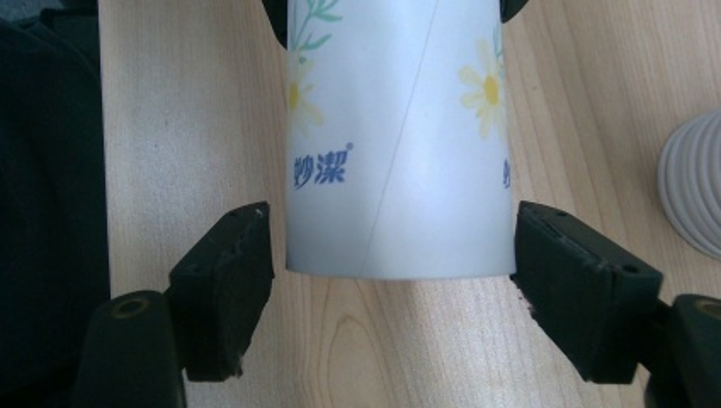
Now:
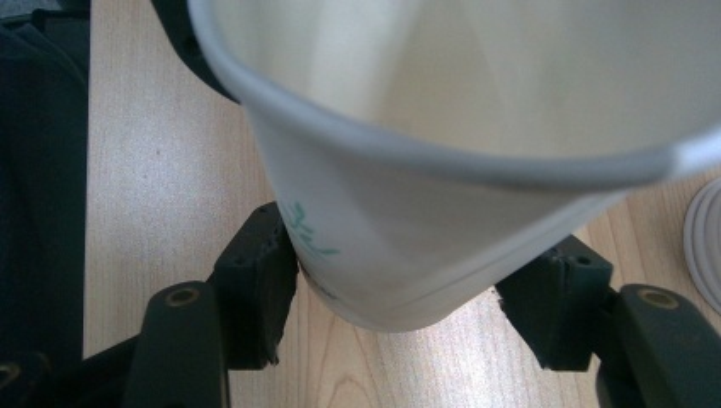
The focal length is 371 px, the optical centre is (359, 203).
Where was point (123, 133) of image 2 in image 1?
[134, 107]
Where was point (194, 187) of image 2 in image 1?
[201, 153]
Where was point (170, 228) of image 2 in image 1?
[182, 190]
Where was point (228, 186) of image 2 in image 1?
[232, 150]
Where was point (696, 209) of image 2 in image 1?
[667, 150]
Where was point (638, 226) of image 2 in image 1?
[614, 169]
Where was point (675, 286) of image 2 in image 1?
[651, 222]
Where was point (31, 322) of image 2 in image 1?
[62, 288]
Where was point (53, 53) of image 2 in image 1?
[64, 46]
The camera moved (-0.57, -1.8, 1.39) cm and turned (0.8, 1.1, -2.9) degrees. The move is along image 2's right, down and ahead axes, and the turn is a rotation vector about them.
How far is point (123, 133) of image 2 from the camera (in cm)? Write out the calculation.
Same point in image 1: (134, 107)
Lens distortion: small
Corrected for the turn = (134, 107) rotated by (-0.8, -1.1, 2.9) degrees = (130, 100)
Disparity in y = 100 - 133 = -33 px
Pixels from centre = 100 - 203 = -103 px
Depth = (focal length * move down - pixels from centre * move ahead) / disparity = (371 * (-1.8) - (-103) * 1.39) / (-33) = (-667.8 - (-143.17)) / (-33) = -524.63 / (-33) = 15.9 cm
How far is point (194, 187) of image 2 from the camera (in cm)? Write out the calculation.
Same point in image 1: (201, 153)
Lens distortion: small
Corrected for the turn = (201, 153) rotated by (-0.8, -1.1, 2.9) degrees = (195, 150)
Disparity in y = 150 - 187 = -37 px
Pixels from centre = 150 - 203 = -53 px
Depth = (focal length * move down - pixels from centre * move ahead) / disparity = (371 * (-1.8) - (-53) * 1.39) / (-37) = (-667.8 - (-73.67)) / (-37) = -594.13 / (-37) = 16.1 cm
